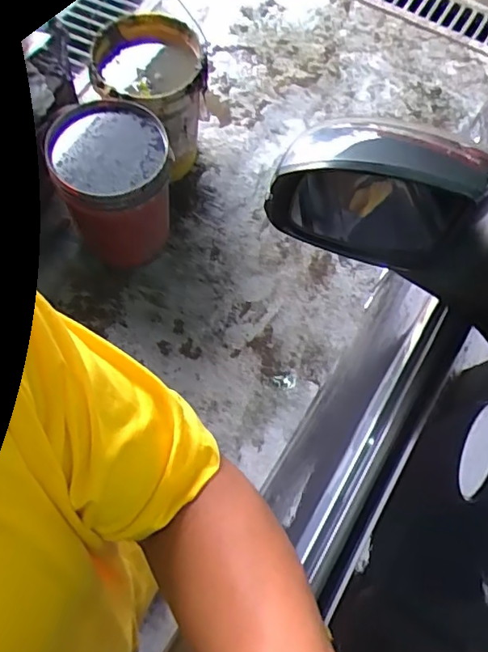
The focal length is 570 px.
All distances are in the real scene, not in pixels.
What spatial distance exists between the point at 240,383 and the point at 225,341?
0.453ft

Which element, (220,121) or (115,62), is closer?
(115,62)

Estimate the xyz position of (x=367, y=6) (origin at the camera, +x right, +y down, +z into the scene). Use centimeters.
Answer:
(51.4, -133.0, 240.6)

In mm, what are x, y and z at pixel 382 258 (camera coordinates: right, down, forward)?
(167, -81, 686)

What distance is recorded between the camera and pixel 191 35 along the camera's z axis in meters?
1.743

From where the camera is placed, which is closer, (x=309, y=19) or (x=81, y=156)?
(x=81, y=156)

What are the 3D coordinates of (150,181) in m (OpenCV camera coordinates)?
(-0.236, -0.364, 1.435)

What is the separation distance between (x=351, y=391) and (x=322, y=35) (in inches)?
61.73

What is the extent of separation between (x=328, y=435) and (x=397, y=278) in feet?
1.736

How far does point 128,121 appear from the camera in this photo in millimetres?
1528

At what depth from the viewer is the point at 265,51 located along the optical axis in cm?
228.9

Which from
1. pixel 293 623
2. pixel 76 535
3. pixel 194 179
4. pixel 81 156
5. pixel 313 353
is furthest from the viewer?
pixel 194 179

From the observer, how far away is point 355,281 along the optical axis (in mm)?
1785

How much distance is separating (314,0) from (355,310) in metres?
1.494

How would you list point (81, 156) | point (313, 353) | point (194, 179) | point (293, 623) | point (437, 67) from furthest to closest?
point (437, 67) → point (194, 179) → point (313, 353) → point (81, 156) → point (293, 623)

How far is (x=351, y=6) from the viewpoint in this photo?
2.426 metres

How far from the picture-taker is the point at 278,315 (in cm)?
170.9

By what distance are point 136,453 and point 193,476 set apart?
4.5cm

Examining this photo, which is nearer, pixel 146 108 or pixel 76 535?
pixel 76 535

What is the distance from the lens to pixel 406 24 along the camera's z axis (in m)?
2.422

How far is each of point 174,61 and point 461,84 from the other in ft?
3.998

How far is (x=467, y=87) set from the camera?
2.241 meters

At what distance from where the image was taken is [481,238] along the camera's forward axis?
68.0 cm
